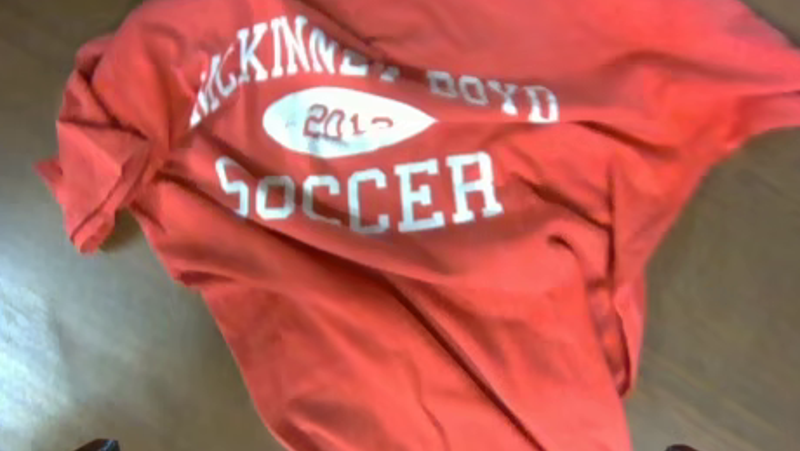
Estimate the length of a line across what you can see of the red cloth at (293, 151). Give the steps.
Real span ~ 46.9 cm
Endpoints: (77, 62), (643, 297)
Apparent span = sqrt((643 - 77)**2 + (297 - 62)**2) = 613 px
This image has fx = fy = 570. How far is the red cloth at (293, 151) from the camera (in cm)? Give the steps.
Depth = focal length * real span / apparent span = 570 * 46.9 / 613 = 43.6 cm
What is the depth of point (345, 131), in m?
0.44
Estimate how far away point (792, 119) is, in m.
0.40
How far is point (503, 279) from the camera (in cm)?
42.5
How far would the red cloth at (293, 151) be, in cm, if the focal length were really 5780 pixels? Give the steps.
Depth = focal length * real span / apparent span = 5780 * 46.9 / 613 = 442.2 cm
